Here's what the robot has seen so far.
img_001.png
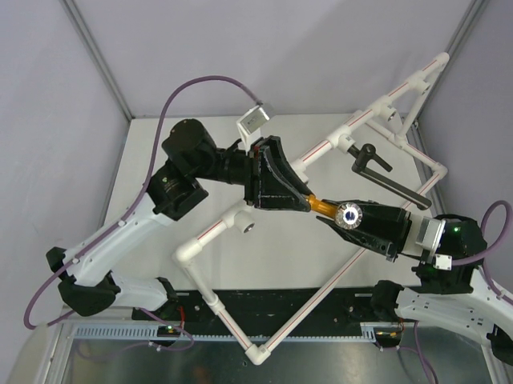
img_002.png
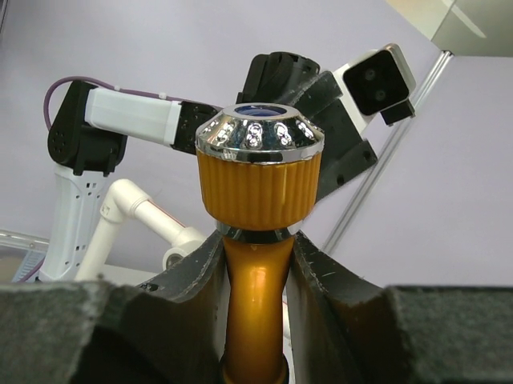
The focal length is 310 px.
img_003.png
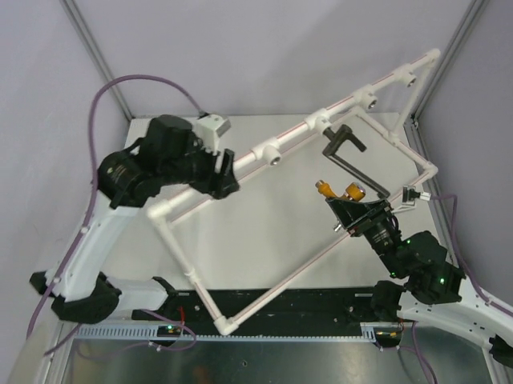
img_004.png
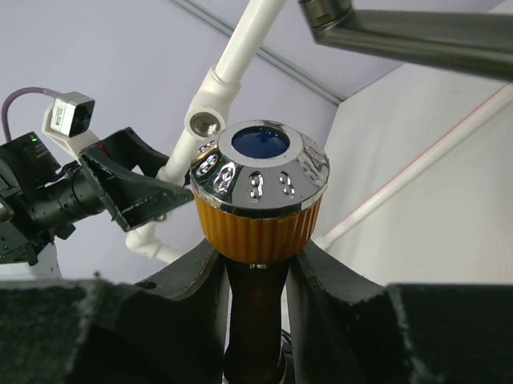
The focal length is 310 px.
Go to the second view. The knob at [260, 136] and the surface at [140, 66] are 737mm apart.
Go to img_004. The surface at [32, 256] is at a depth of 390mm.
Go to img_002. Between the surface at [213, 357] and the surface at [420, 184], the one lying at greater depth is the surface at [420, 184].
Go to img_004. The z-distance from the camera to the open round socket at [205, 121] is 345mm.
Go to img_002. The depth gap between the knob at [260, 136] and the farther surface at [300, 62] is 138mm.
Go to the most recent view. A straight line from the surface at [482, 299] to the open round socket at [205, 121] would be 335mm long.
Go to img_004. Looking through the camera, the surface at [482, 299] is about 34mm away.
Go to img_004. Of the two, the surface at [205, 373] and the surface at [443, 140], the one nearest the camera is the surface at [205, 373].
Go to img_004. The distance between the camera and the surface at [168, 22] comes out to 913mm.
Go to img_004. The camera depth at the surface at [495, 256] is 384mm.
